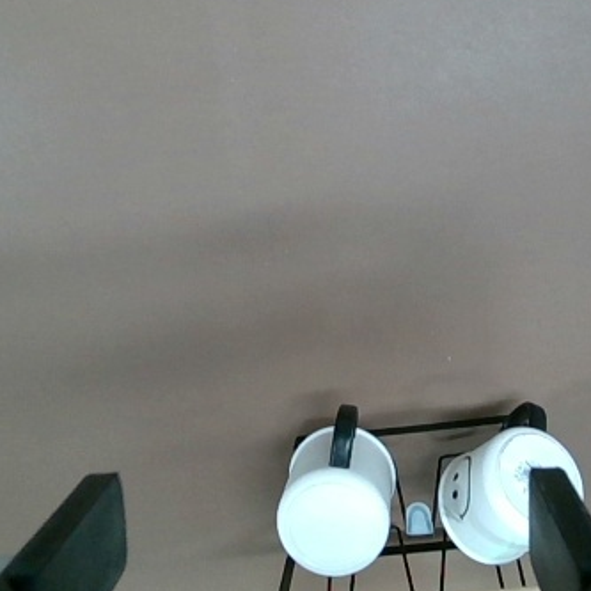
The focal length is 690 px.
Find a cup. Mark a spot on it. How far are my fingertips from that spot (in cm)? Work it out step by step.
Where the fingertips would meet: pixel (328, 481), depth ≈ 16.4 cm
Cup: pixel (336, 503), depth ≈ 53.3 cm
Ahead = object depth - fingertip depth = 53.3 - 16.4 = 36.9 cm
Right of the fingertips ≈ -1.8 cm
Down from the fingertips ≈ 15.2 cm
Straight-line distance = sqrt(ahead^2 + right^2 + down^2) = sqrt(36.9^2 + (-1.8)^2 + 15.2^2) = 39.9 cm
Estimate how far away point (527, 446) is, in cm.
52.3
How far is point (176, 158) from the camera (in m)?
0.624
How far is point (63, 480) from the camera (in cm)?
67.9
